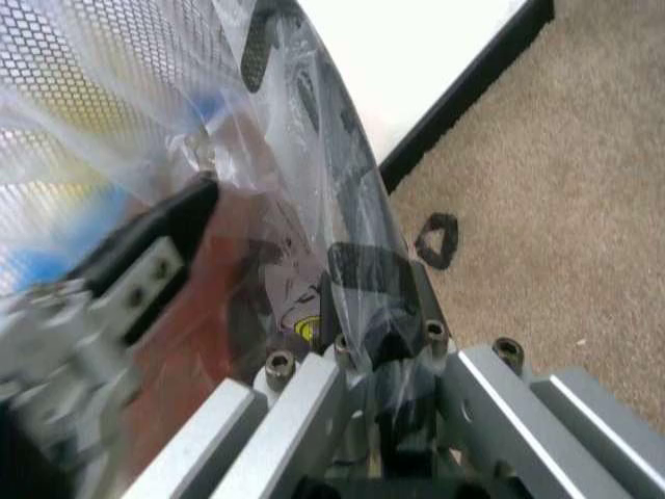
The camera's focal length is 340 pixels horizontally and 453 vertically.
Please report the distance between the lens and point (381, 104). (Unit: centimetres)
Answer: 47.4 centimetres
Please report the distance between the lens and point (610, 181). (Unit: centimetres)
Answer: 39.2 centimetres
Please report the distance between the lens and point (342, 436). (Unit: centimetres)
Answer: 8.9 centimetres
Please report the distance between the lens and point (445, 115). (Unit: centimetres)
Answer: 52.1 centimetres
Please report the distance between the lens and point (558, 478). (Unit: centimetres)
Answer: 5.6 centimetres
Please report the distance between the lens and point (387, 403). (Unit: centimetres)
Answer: 8.8 centimetres
